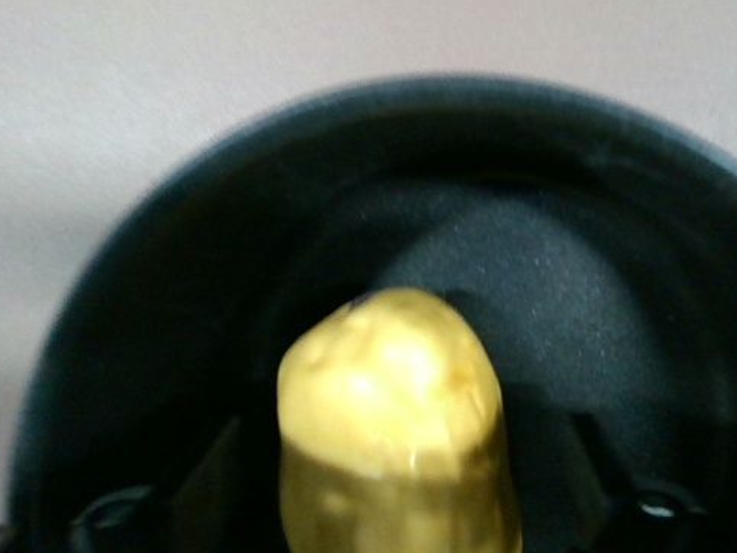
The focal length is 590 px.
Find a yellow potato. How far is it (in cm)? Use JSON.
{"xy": [395, 409], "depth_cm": 13.3}
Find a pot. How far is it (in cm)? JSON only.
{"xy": [681, 306], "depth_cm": 16.9}
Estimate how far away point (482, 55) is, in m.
0.187
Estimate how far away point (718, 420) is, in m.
0.169
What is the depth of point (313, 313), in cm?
19.1
